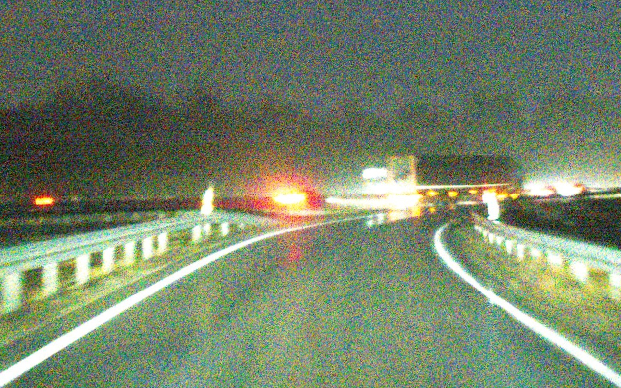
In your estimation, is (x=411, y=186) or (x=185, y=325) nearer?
(x=185, y=325)

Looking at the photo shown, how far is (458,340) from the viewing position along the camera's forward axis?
8.03m

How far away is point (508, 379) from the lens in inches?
255

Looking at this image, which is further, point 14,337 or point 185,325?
point 185,325

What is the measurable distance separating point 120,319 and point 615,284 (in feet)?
20.9

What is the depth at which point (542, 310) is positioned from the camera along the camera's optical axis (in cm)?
1022

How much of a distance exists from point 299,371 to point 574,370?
7.72 ft

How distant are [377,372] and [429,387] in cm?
47

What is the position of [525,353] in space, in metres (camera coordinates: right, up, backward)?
(2.00, -1.42, -7.41)

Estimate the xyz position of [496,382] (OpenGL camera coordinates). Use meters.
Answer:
(1.48, -1.43, -6.36)

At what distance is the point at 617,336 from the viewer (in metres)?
8.25

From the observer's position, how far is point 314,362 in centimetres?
704

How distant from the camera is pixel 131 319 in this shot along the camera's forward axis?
29.6 ft

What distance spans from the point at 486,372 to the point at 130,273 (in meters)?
8.07

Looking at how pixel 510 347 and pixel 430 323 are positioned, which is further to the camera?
pixel 430 323

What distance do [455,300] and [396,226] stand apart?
5180cm

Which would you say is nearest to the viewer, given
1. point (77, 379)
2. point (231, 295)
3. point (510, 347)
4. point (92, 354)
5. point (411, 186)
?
point (77, 379)

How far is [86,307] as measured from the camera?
393 inches

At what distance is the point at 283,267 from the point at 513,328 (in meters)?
6.17

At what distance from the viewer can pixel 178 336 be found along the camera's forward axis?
324 inches

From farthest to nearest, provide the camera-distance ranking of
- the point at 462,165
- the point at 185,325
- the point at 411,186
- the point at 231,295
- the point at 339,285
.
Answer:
the point at 462,165, the point at 411,186, the point at 339,285, the point at 231,295, the point at 185,325

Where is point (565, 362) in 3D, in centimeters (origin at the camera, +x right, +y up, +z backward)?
(227, -143, -709)

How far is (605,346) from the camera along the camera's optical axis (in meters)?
8.23
